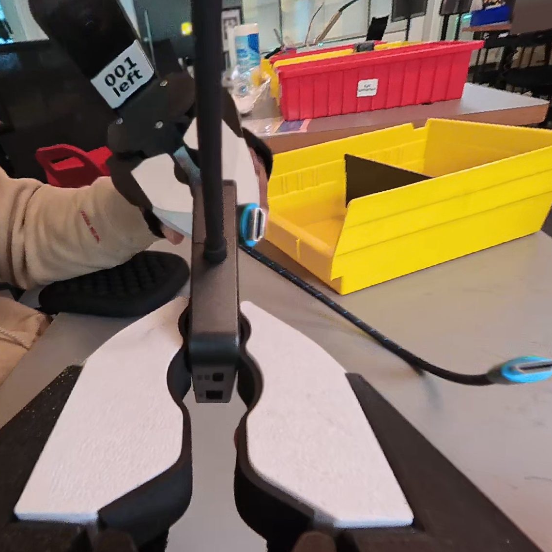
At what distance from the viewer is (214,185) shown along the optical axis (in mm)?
98

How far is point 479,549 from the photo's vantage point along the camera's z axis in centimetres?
6.0

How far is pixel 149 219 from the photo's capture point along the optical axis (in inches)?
10.59

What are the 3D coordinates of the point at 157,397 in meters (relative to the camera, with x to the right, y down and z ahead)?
(-0.027, 0.027, 0.080)

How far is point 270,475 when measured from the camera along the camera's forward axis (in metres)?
0.07

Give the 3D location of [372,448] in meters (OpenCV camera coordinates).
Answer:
(0.018, 0.034, 0.075)

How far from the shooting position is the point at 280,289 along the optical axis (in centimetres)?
43.9

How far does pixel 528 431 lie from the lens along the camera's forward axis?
0.866ft

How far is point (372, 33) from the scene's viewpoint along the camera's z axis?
4.34 metres

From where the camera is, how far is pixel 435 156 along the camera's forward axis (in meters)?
0.62

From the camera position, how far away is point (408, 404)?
285 millimetres
